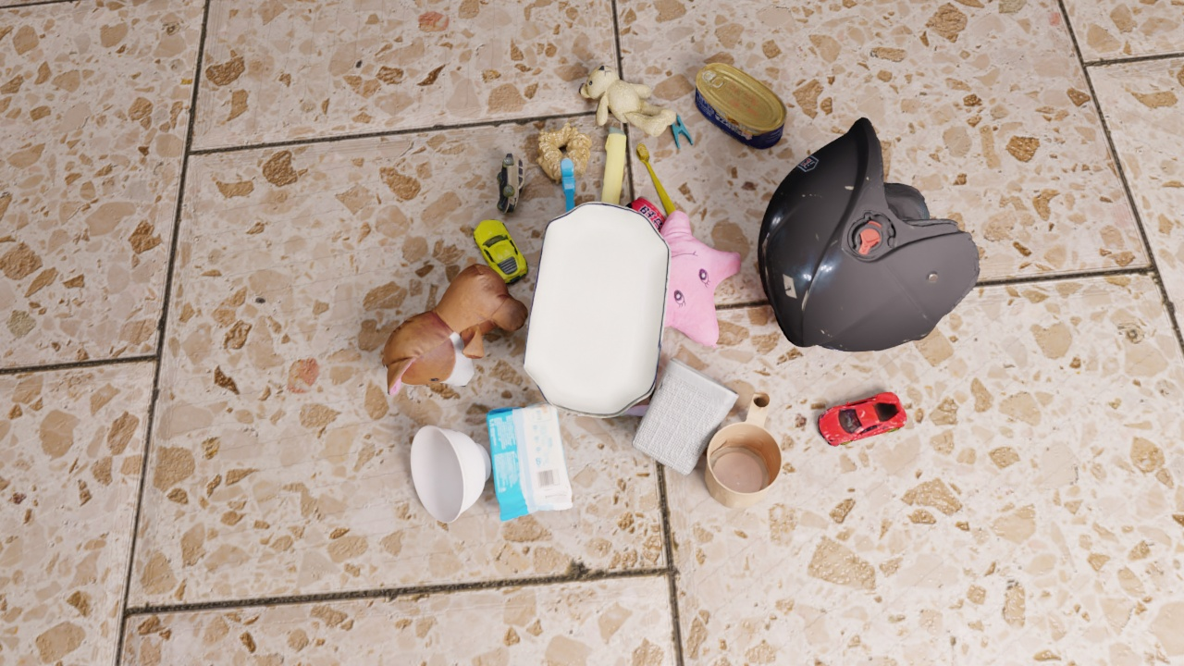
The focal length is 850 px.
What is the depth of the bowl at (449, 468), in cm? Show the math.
Opposite edges: (449, 429), (449, 523)
True span ≈ 11.4 cm
Span in the image = 523 - 429 = 94 px
Distance = focal length × true span / span in the image = 850 × 11.4 / 94 = 103.1 cm
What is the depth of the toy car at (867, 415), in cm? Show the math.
Opposite edges: (819, 431), (903, 406)
True span ≈ 10.7 cm
Span in the image = √((903 - 819)² + (431 - 406)²) = 88 px
Distance = focal length × true span / span in the image = 850 × 10.7 / 88 = 103.4 cm
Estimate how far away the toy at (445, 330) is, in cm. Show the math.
Opposite edges: (388, 393), (507, 289)
True span ≈ 20.3 cm
Span in the image = √((507 - 388)² + (393 - 289)²) = 158 px
Distance = focal length × true span / span in the image = 850 × 20.3 / 158 = 109.2 cm
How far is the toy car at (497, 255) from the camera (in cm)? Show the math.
Opposite edges: (481, 221), (517, 280)
True span ≈ 9.6 cm
Span in the image = √((517 - 481)² + (280 - 221)²) = 69 px
Distance = focal length × true span / span in the image = 850 × 9.6 / 69 = 118.3 cm
